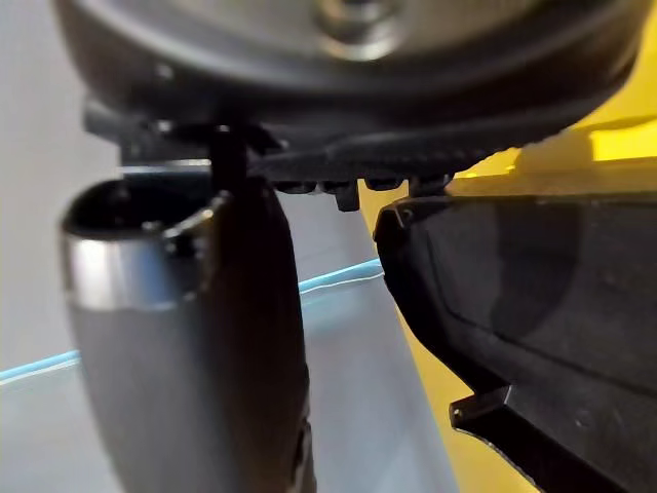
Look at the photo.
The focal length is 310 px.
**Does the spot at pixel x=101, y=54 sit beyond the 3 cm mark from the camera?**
Yes.

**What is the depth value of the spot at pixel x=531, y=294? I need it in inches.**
4.4 in.

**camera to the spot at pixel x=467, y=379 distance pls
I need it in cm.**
15.1 cm.

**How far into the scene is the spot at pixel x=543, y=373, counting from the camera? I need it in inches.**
4.5 in.

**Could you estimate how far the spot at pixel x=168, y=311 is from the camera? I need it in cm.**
4.9 cm.

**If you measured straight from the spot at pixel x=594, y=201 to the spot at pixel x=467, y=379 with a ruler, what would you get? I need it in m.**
0.099 m.

